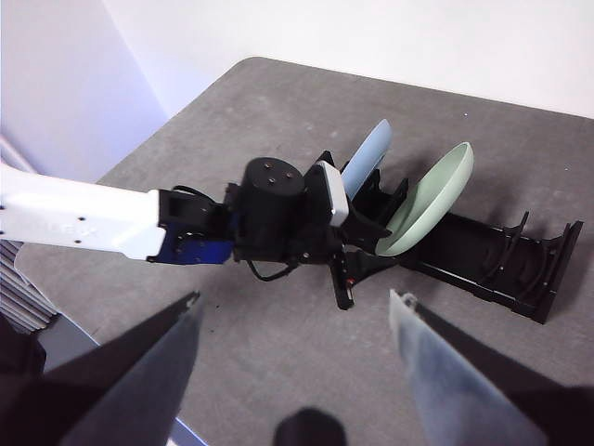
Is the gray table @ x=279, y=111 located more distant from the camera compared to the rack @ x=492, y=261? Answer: yes
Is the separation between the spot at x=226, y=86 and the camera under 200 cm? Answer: yes
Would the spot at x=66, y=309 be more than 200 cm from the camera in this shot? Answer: no
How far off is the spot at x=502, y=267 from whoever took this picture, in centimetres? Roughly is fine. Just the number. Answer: 55
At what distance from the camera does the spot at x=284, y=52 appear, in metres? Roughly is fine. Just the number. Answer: 1.09
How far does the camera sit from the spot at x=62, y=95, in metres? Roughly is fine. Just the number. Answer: 1.32
